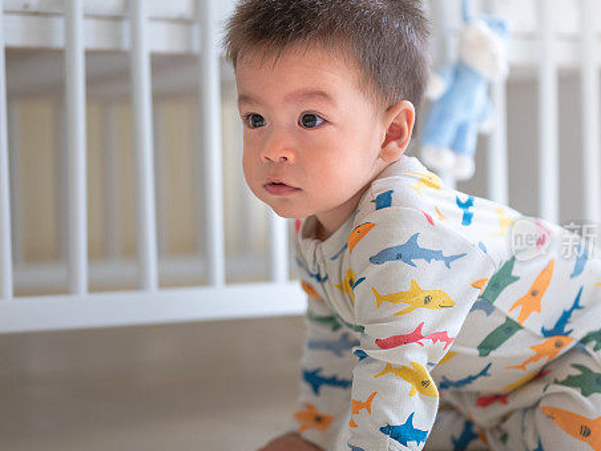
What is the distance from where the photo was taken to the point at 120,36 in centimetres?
120

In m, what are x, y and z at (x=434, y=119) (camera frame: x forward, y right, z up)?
(1.35, 0.16, 0.13)

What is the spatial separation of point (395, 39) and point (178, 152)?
1.60 m

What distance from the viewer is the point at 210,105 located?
4.03ft

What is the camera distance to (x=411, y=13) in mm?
966

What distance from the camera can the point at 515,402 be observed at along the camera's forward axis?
41.5 inches

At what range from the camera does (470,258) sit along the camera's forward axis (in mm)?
915

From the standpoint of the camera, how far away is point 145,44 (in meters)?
1.19

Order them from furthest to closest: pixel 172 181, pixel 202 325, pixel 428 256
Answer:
pixel 172 181 > pixel 202 325 > pixel 428 256

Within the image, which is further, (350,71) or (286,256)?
(286,256)

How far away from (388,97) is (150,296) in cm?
39

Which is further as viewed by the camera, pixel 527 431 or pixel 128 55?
pixel 128 55

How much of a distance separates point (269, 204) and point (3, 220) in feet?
1.11

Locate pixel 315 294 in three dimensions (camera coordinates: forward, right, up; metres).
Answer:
(1.09, 0.02, -0.07)

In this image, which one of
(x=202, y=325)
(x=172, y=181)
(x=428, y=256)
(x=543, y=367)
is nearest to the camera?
(x=428, y=256)

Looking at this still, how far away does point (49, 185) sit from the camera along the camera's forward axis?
2.33 metres

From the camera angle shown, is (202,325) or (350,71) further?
(202,325)

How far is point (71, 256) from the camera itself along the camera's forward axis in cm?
116

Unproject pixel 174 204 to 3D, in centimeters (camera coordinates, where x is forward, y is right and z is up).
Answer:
(249, -28, 5)

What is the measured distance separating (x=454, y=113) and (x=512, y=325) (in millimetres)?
427

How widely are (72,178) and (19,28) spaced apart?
0.54 ft

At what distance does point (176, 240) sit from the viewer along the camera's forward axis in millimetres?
2515

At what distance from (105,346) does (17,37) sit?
2.90 feet
